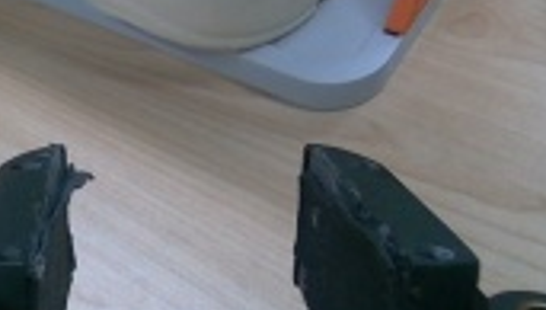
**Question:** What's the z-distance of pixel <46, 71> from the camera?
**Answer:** Roughly 0.24m.

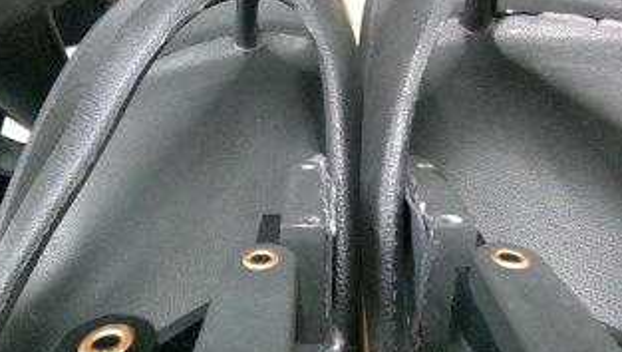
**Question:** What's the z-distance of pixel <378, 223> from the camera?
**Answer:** Roughly 0.09m.

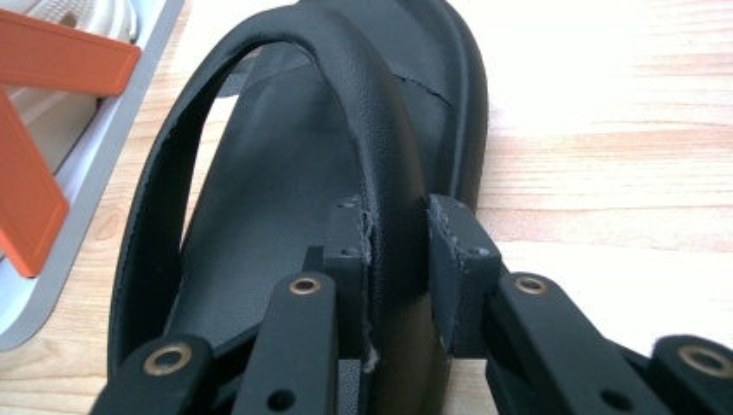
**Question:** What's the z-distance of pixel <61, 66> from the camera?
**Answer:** Roughly 0.19m.

